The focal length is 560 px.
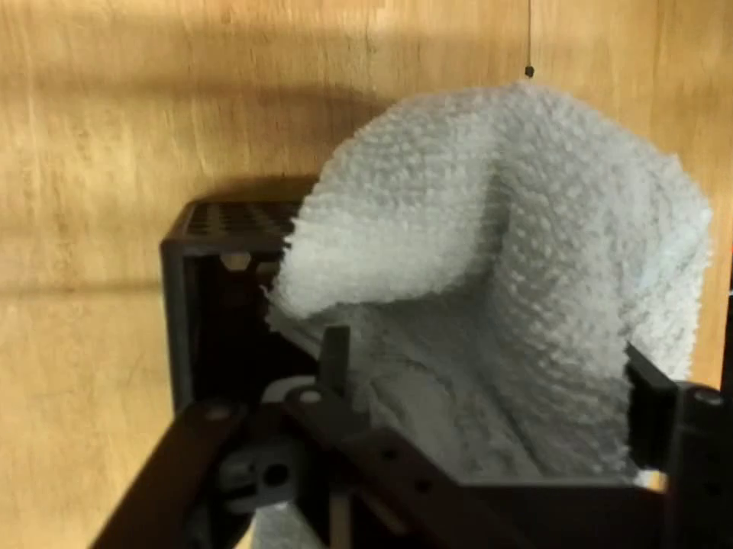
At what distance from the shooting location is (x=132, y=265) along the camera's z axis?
26.1cm

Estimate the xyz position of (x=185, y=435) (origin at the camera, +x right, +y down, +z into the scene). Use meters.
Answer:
(-0.032, 0.029, 0.099)

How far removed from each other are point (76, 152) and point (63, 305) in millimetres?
69

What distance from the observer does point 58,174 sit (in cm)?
24.5

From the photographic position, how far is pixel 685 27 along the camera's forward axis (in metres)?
0.311

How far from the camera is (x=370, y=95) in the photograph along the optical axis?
273 mm

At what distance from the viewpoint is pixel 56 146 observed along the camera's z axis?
24.3 centimetres

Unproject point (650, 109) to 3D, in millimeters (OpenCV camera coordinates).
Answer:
(160, -93, 315)

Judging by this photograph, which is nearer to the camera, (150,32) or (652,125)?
(150,32)

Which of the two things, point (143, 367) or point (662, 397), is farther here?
point (143, 367)

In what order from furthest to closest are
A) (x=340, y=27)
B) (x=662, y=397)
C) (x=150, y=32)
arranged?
(x=340, y=27) > (x=150, y=32) > (x=662, y=397)

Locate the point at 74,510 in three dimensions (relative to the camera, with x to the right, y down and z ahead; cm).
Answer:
(-14.5, 11.7, 27.8)

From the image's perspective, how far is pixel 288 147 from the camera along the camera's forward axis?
10.56 inches

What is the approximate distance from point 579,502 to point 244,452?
55mm

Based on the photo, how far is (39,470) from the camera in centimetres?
27.0

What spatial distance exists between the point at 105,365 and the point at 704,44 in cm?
36.3

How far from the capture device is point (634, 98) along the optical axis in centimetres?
31.2

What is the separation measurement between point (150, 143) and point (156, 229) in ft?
0.128

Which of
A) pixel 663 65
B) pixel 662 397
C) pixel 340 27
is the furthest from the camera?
pixel 663 65

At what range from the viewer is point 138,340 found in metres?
0.269

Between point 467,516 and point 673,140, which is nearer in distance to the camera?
point 467,516

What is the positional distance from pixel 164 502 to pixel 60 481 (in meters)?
0.236

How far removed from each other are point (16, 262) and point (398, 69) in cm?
19.7
